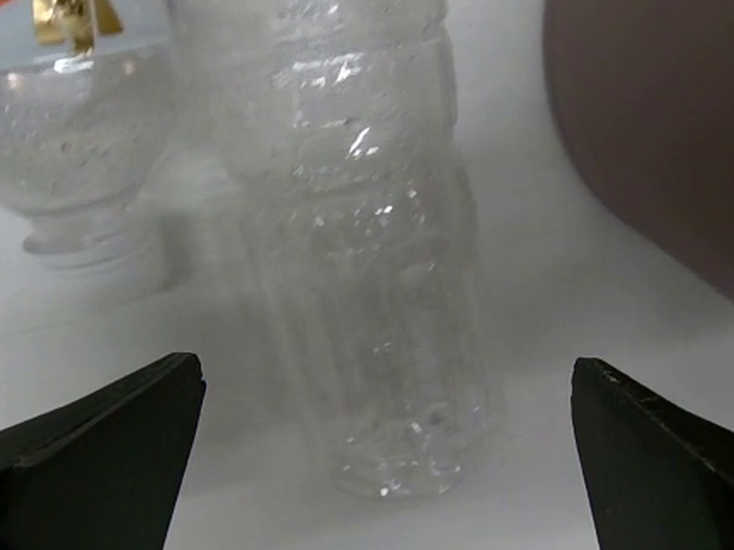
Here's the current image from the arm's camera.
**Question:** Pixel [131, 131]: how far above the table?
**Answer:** 2.1 in.

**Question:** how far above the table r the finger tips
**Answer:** 3.0 in.

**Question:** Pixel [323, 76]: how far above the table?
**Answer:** 2.2 in.

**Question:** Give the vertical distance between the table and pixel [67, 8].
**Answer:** 2.5 in.

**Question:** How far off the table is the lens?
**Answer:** 8.1 in.

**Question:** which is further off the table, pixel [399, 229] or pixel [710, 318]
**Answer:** Pixel [399, 229].

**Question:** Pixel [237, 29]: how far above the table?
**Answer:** 1.9 in.

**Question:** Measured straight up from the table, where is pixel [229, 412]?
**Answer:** 0.0 in.

